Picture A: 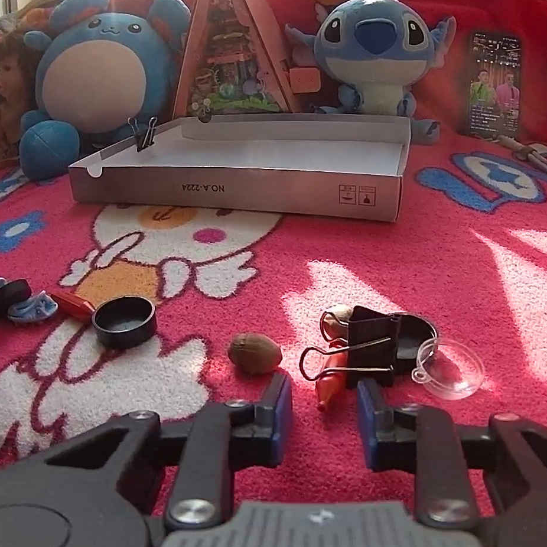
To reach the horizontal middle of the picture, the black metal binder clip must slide left.
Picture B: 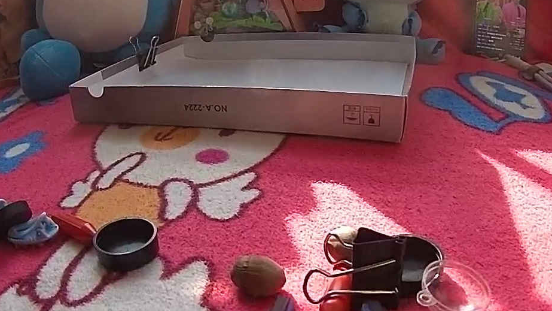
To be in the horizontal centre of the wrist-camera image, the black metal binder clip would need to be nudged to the left.
